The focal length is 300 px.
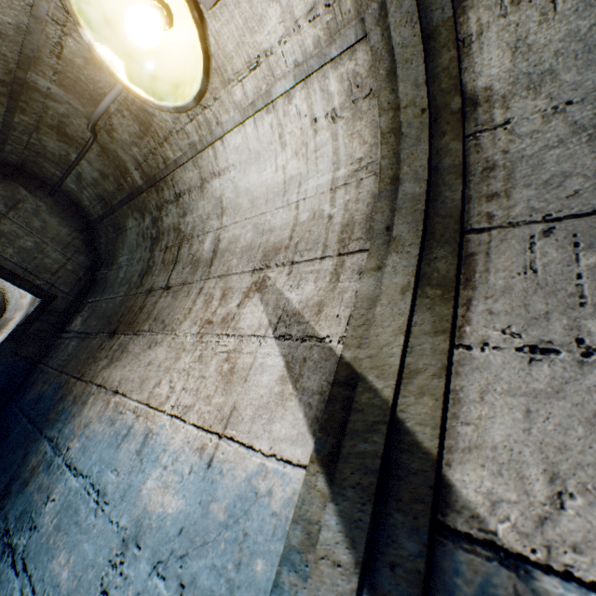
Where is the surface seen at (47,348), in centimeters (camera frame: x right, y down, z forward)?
(-243, 49, 289)

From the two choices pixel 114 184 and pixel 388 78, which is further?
pixel 114 184

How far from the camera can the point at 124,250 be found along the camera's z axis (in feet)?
8.96

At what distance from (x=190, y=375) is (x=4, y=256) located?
109 inches

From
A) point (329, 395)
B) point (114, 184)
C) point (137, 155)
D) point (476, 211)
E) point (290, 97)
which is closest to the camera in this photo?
point (329, 395)

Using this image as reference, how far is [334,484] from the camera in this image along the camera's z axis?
58 centimetres

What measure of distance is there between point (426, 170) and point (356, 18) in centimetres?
67

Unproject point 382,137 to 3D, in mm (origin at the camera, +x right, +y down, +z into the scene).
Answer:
(300, -571, 1060)

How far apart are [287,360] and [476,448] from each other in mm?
539

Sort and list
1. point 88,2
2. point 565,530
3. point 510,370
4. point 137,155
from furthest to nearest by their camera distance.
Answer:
point 137,155 > point 88,2 > point 510,370 > point 565,530

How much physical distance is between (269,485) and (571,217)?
3.05 ft

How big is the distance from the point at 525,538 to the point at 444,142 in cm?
96

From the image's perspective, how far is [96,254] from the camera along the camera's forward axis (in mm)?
3246

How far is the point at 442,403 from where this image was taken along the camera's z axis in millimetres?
576

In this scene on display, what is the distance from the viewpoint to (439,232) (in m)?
0.81

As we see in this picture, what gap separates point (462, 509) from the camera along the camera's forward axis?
50 centimetres

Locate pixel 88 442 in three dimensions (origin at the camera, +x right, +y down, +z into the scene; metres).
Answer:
(-0.96, 0.66, 1.36)

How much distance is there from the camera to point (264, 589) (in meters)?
0.60

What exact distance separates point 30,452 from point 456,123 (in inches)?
100

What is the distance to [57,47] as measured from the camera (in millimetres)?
1585

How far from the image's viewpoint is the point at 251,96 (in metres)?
1.43

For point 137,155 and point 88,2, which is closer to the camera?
point 88,2

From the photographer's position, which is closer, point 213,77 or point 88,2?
point 88,2
